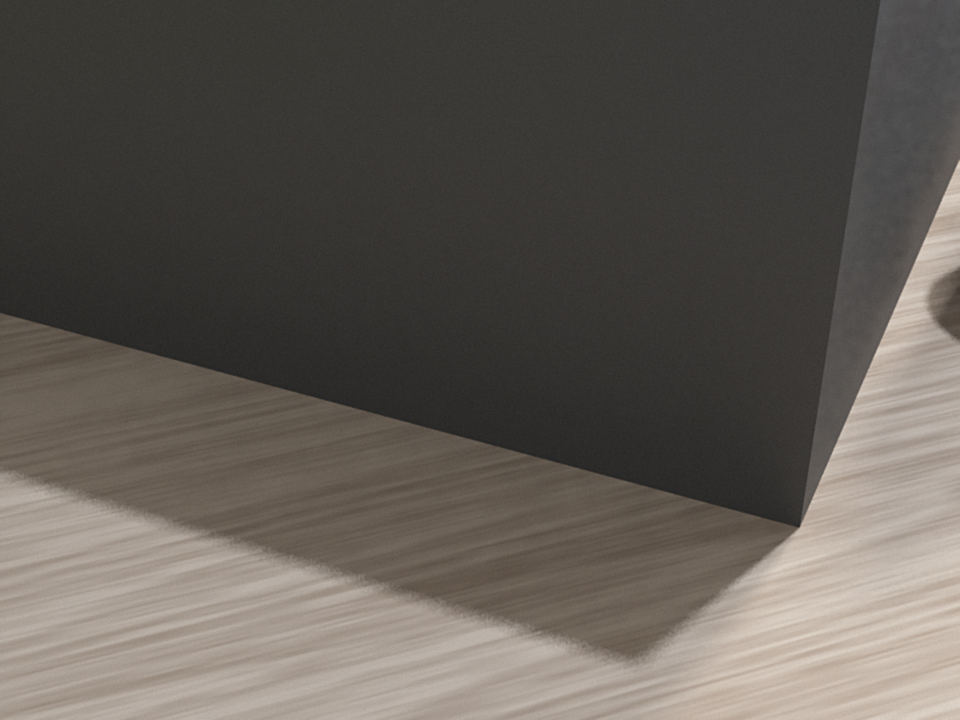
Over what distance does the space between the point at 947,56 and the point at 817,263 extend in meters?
0.166

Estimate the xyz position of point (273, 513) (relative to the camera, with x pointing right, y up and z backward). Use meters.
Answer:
(-0.066, -0.049, -0.584)

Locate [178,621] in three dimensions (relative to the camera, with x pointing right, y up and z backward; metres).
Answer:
(-0.090, -0.078, -0.542)

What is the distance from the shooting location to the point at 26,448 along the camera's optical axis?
0.610 meters

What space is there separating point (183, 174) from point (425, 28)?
0.368 feet

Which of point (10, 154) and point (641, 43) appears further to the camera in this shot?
point (10, 154)

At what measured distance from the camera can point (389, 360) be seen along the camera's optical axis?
61.5cm

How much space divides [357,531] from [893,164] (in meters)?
0.209

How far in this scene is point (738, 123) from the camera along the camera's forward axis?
517 millimetres

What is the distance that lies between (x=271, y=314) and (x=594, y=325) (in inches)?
4.70

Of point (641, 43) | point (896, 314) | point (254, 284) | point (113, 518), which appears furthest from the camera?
point (896, 314)

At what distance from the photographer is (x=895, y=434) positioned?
626mm

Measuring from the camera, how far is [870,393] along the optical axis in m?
0.646

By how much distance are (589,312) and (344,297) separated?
0.288 ft

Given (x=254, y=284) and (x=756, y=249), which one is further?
(x=254, y=284)

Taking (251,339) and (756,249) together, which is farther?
(251,339)

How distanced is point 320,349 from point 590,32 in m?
0.162

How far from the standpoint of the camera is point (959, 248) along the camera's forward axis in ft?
2.397

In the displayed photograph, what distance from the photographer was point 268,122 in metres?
0.583

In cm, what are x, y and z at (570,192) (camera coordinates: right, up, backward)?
(2.7, 5.1, -55.1)

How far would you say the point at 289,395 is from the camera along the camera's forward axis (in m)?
0.638

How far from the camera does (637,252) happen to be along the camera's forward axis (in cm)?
55.3

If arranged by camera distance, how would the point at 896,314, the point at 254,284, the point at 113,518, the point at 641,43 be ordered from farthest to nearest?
the point at 896,314 > the point at 254,284 > the point at 113,518 > the point at 641,43
